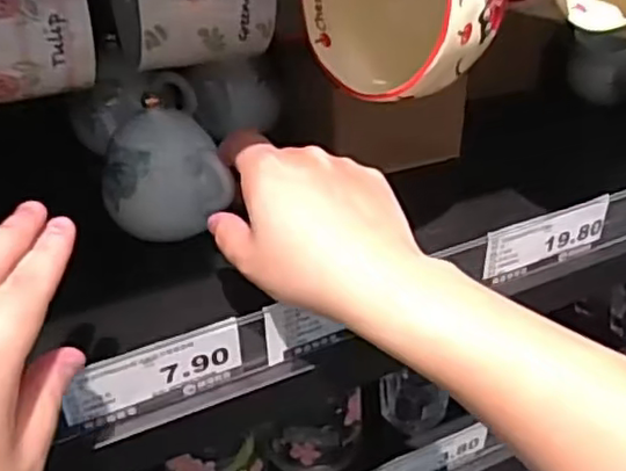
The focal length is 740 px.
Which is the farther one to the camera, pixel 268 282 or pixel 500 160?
pixel 500 160

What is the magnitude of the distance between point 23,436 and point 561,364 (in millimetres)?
207

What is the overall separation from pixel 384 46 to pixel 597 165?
0.29 m

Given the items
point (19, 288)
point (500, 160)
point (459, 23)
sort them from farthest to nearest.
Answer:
point (500, 160), point (459, 23), point (19, 288)

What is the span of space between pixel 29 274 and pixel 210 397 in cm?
13.2

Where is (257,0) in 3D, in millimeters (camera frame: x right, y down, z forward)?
(-31, -134, 430)

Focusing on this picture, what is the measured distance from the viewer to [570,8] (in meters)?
0.39

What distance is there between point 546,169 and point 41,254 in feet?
1.59

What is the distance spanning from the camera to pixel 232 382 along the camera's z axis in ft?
1.27

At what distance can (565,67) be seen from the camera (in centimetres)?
62.8

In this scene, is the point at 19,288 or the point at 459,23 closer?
the point at 19,288

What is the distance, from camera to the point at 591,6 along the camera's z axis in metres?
0.40

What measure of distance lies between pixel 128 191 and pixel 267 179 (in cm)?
13.3

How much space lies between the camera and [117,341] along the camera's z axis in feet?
1.34

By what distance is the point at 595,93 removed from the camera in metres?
0.62

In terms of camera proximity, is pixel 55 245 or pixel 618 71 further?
pixel 618 71

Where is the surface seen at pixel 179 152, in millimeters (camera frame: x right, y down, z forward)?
(-82, -50, 454)

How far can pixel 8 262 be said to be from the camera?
0.29 m

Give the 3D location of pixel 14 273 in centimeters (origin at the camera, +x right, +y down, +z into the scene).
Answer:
(-11.4, 1.5, 28.4)

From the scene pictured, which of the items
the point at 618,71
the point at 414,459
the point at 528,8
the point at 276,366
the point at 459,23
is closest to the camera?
the point at 459,23

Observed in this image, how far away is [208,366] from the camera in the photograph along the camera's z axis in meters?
0.38

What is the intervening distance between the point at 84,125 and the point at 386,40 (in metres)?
0.25

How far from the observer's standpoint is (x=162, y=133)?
1.484ft
